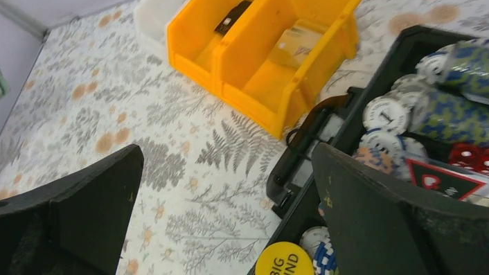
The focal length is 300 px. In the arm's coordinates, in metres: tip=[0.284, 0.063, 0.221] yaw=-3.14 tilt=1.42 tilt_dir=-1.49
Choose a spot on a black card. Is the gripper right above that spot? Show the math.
Black card: pixel (434, 178)
Going straight down, the gripper lands at: (309, 212)
Gap right in the picture ~ 0.104 m
Gap up in the picture ~ 0.013 m
Picture right, in the arm's axes = (cos(yaw), sin(yaw)) = (cos(-3.14), sin(-3.14)) = (-1.000, -0.002)
Picture up, in the arm's axes = (-sin(yaw), cos(yaw)) = (0.002, -1.000)
Move = gap right * picture right + gap up * picture up = 0.104 * (-1.000, -0.002) + 0.013 * (0.002, -1.000) = (-0.104, -0.013) m
Target = tip + move = (0.284, 0.063) + (-0.104, -0.013) = (0.180, 0.050) m
Length of the move = sqrt((-0.104)**2 + (-0.013)**2) = 0.105 m
Lined up (within 0.02 m)? 0.105 >= 0.02, so no
